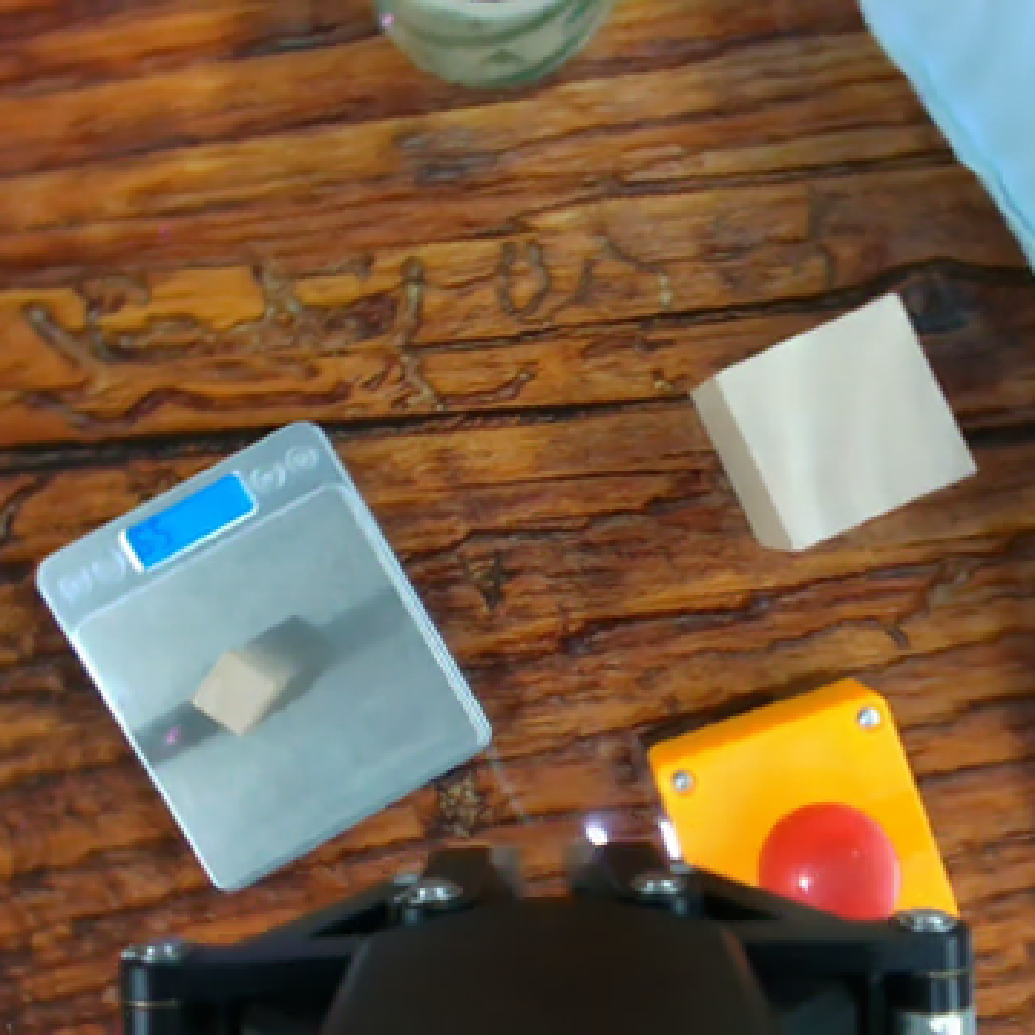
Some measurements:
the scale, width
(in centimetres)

10.3 cm

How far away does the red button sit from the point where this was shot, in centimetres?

35.1 cm

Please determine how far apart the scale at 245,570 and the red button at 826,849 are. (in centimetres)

20.1 cm

